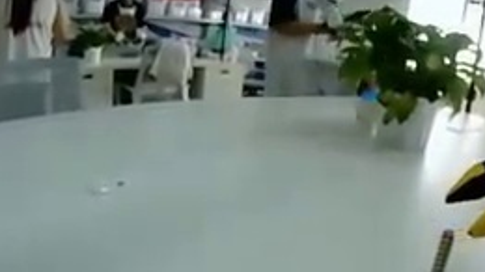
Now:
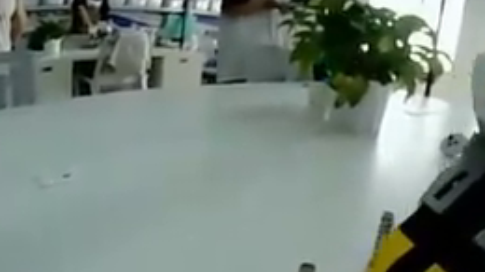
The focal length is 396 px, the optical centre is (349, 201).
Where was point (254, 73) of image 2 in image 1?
[297, 87]
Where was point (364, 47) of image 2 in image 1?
[412, 64]
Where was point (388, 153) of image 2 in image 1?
[434, 170]
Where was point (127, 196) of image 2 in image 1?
[185, 207]
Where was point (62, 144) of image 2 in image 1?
[113, 152]
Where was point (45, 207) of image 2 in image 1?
[101, 215]
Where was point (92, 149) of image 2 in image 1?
[144, 159]
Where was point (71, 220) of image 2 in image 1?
[130, 229]
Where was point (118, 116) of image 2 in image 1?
[167, 126]
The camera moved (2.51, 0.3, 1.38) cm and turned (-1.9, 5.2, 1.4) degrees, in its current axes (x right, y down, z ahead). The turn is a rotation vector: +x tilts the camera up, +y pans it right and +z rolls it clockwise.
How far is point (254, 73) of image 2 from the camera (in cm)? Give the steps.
In image 1: (297, 87)
Lens distortion: too large to triangulate
Depth: about 159.8 cm
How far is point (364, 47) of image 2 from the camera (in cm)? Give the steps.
In image 1: (412, 64)
Lens distortion: too large to triangulate
Depth: about 83.0 cm
